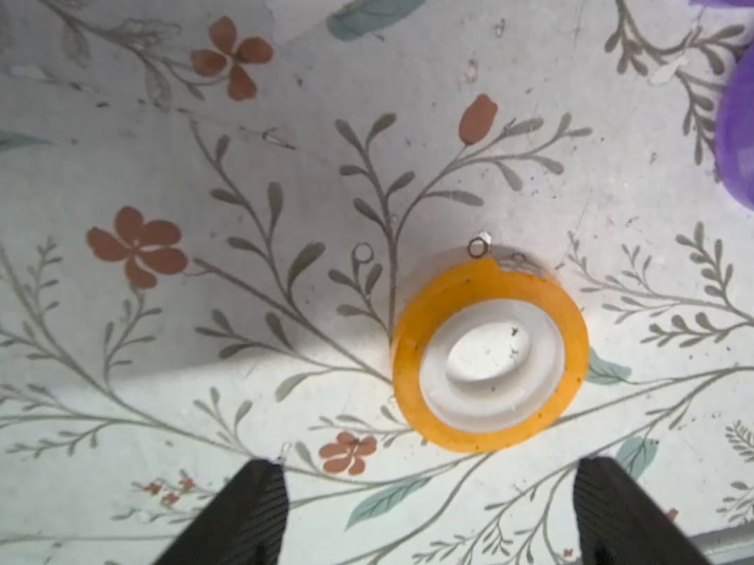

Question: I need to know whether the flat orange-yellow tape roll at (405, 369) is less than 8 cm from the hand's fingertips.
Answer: yes

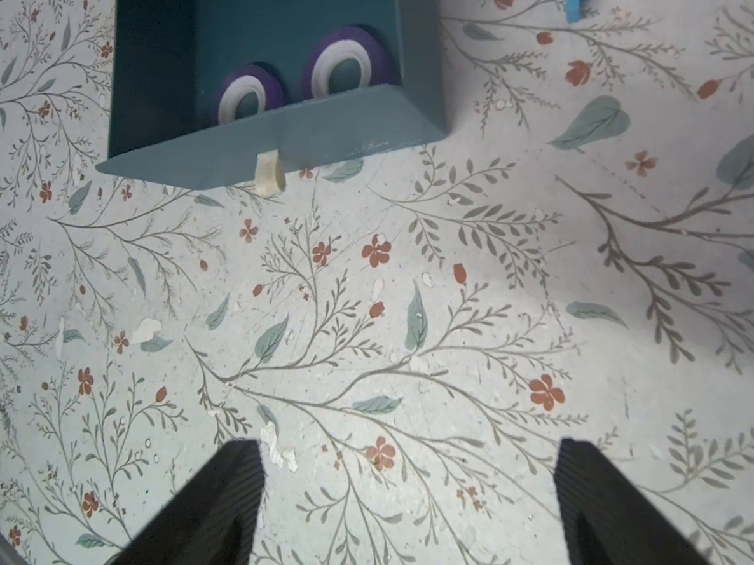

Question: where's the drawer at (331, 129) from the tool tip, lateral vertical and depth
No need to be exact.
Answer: left: 4 cm, up: 4 cm and forward: 14 cm

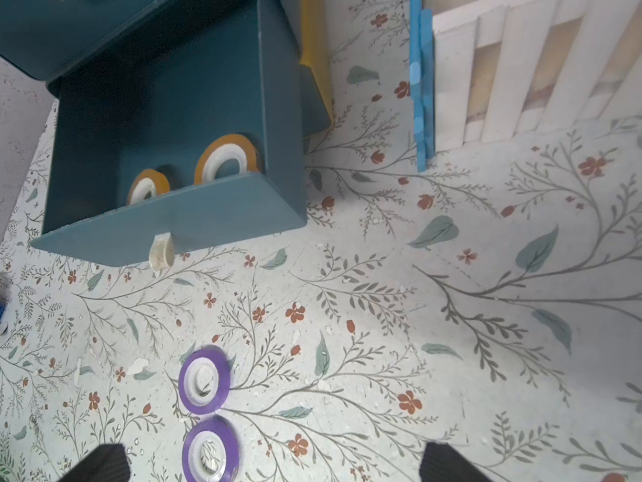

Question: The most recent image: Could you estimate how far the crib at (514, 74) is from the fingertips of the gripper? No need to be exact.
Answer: 23 cm

